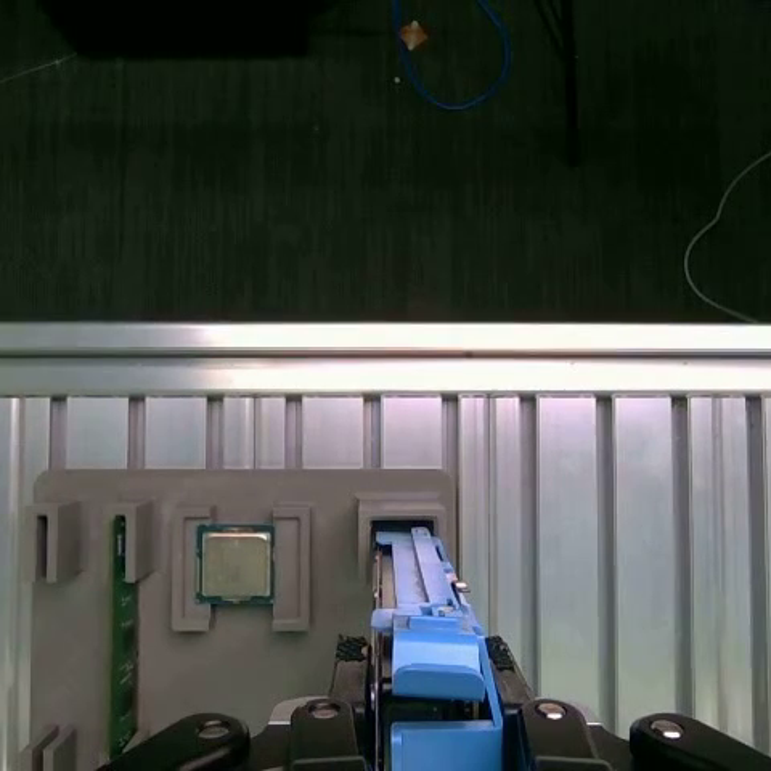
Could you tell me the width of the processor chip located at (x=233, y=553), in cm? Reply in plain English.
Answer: The processor chip located at (x=233, y=553) has a width of 3.5 cm.
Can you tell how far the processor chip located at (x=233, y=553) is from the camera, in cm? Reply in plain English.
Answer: The processor chip located at (x=233, y=553) sits 29.7 cm from the camera.
